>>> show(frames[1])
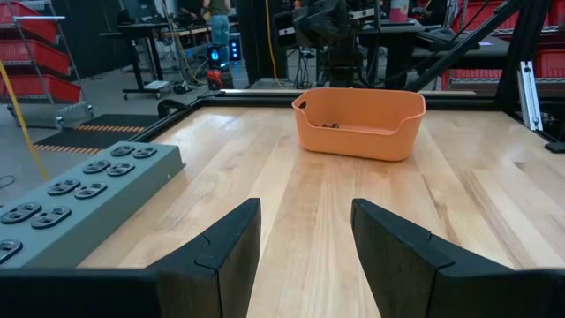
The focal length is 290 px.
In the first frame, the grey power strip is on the left.
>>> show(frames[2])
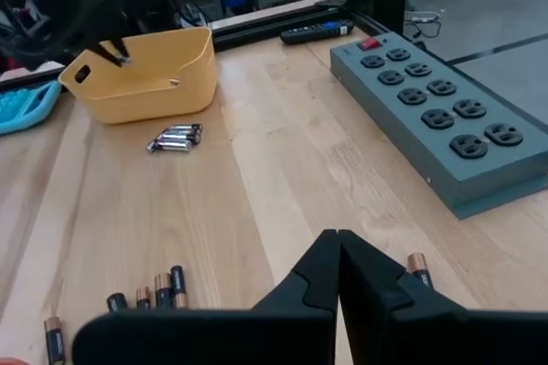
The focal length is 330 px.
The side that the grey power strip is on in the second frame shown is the right.
